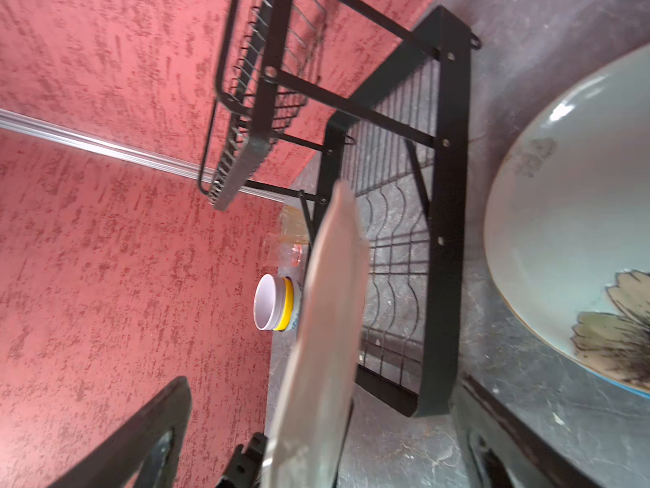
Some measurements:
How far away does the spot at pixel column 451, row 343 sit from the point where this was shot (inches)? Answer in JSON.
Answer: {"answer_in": 10.4}
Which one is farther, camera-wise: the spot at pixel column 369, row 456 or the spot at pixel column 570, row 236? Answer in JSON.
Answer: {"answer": "spot at pixel column 369, row 456"}
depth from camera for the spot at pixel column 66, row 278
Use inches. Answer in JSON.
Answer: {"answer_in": 26.8}
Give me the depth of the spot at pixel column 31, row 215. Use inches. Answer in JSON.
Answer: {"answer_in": 26.7}
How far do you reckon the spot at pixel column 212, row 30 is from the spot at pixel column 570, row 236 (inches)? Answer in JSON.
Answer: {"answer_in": 23.7}
